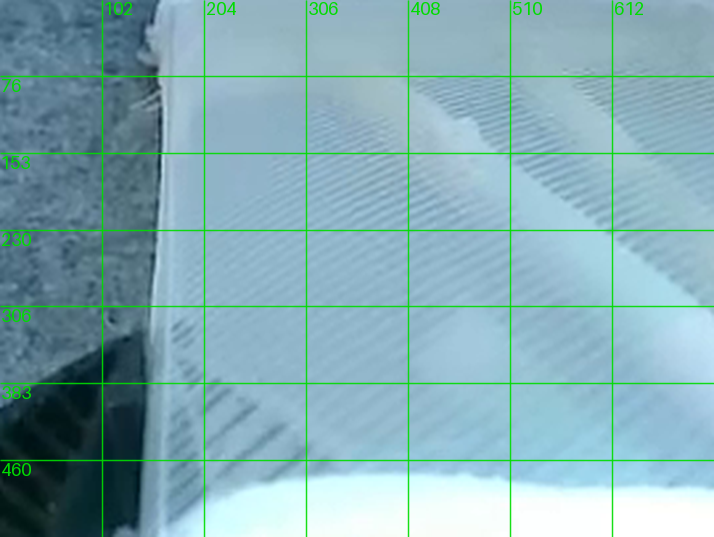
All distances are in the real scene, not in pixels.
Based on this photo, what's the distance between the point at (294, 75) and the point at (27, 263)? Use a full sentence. The estimated distance from the point at (27, 263) to the point at (294, 75) is 2.9 in.
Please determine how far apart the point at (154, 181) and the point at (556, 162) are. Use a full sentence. distance from the point at (154, 181) to the point at (556, 162) is roughly 3.5 in
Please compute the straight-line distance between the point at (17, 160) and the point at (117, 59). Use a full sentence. The point at (17, 160) and the point at (117, 59) sit about 1.3 in from each other.
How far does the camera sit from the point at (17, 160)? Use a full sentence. From where the picture was taken, the point at (17, 160) is about 10.5 in away.
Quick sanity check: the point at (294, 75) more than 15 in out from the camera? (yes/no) No.
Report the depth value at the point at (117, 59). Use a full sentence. The point at (117, 59) is at a depth of 10.6 in.
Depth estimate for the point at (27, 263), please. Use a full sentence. The distance between the lens and the point at (27, 263) is 10.5 in.
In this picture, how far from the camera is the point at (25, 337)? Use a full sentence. Relative to the camera, the point at (25, 337) sits at a depth of 10.5 in.
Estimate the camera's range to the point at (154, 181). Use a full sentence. Relative to the camera, the point at (154, 181) sits at a depth of 10.6 in.
